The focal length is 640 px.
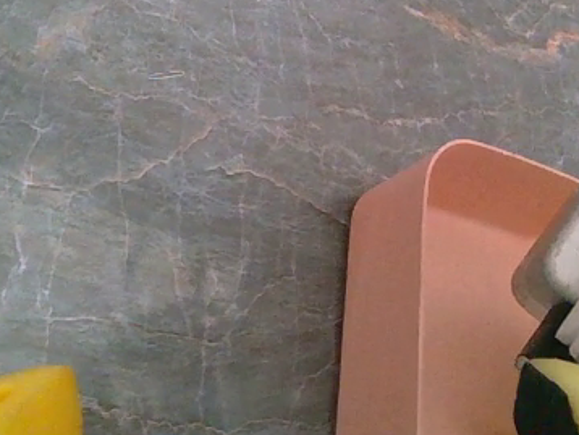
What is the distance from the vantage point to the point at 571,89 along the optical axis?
314 mm

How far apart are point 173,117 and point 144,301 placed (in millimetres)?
56

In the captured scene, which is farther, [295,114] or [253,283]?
[295,114]

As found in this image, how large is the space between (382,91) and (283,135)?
0.052 metres

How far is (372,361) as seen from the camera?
0.187m

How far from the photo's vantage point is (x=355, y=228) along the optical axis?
0.703 feet

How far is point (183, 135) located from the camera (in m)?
0.196

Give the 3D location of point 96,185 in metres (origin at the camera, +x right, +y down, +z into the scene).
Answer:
(-0.054, -0.009, 0.179)

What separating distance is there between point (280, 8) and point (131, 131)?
7.7 cm

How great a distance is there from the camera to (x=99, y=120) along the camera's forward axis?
0.182m

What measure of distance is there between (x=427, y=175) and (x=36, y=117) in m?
0.110

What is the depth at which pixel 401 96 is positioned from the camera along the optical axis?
24.9 cm

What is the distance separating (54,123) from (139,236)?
0.040 m

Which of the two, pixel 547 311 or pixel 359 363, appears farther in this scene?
pixel 359 363

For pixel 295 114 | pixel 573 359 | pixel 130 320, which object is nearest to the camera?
pixel 573 359

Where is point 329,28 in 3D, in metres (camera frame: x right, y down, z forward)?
(0.015, -0.072, 0.236)

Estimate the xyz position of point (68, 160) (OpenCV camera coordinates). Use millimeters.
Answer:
(-61, -16, 176)

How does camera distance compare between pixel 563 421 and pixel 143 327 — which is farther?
pixel 143 327

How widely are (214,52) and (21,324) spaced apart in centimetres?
10.2

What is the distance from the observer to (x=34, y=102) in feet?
0.569

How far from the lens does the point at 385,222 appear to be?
197mm

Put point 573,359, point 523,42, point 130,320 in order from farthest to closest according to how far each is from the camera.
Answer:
point 523,42 → point 130,320 → point 573,359

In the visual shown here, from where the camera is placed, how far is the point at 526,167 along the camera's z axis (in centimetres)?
21.3
